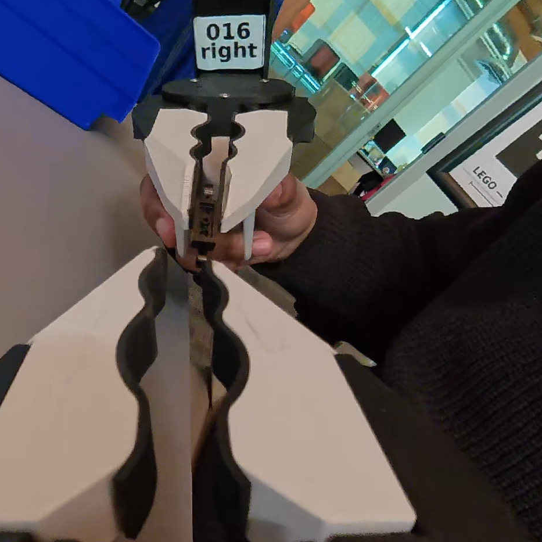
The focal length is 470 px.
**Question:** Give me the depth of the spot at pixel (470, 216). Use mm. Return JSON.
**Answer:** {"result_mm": 443}

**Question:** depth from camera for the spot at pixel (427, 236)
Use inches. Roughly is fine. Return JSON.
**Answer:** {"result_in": 18}

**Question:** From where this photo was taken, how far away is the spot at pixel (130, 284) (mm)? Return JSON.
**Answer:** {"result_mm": 111}

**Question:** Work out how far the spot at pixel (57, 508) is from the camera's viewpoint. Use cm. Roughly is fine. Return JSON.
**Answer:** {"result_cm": 6}

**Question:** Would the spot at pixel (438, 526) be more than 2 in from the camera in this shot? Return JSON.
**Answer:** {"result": true}

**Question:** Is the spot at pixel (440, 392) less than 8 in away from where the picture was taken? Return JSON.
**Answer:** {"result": false}

